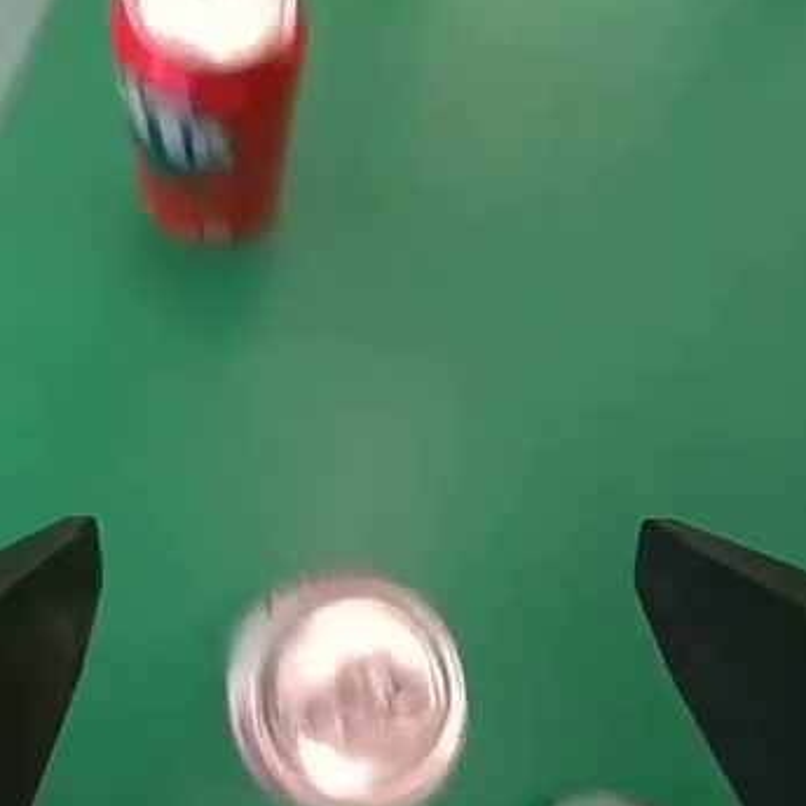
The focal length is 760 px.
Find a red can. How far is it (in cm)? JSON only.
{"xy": [212, 43], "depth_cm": 22.9}
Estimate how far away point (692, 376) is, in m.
0.358
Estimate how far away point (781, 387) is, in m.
0.362
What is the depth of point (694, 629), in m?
0.093
